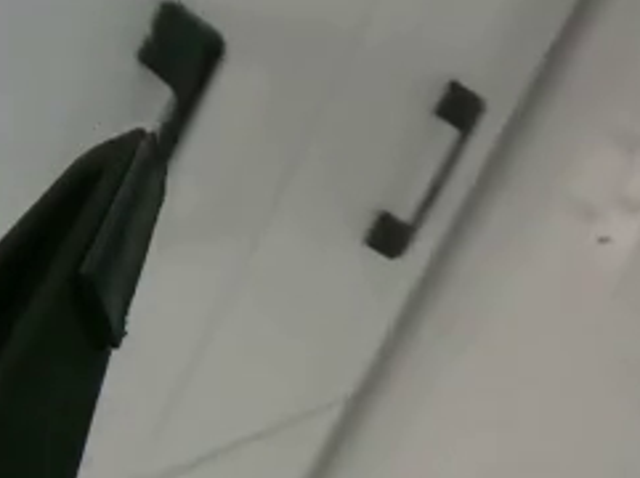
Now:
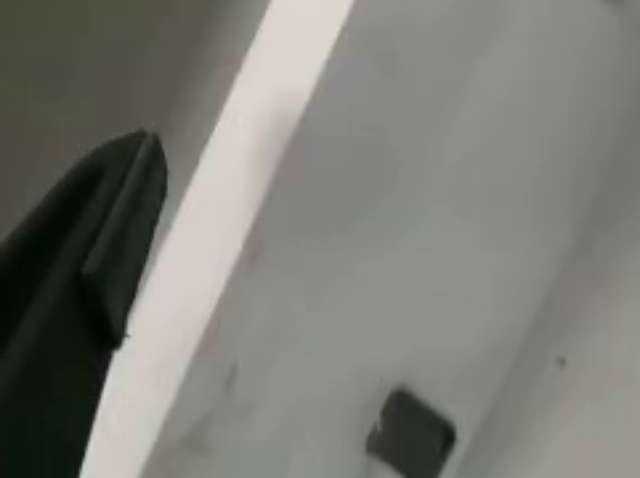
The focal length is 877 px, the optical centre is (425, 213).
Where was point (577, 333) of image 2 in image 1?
[625, 209]
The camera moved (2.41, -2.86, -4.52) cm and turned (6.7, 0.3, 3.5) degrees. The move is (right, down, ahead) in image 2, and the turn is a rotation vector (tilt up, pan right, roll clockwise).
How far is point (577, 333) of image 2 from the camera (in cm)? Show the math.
Same point in image 1: (625, 209)
Lens distortion: small
With the camera's turn undone = (625, 209) rotated by (-6.7, -0.3, -3.5) degrees = (624, 300)
Parallax in x = 624 − 577 = 47 px
Pixels from centre = 624 − 425 = 199 px
Depth = (focal length × move right − pixels from centre × move ahead) ÷ parallax = (877 × 2.41 − 199 × (-4.52)) ÷ 47 = (2113.57 − (-899.48)) ÷ 47 = 3013.05 ÷ 47 = 64.1 cm
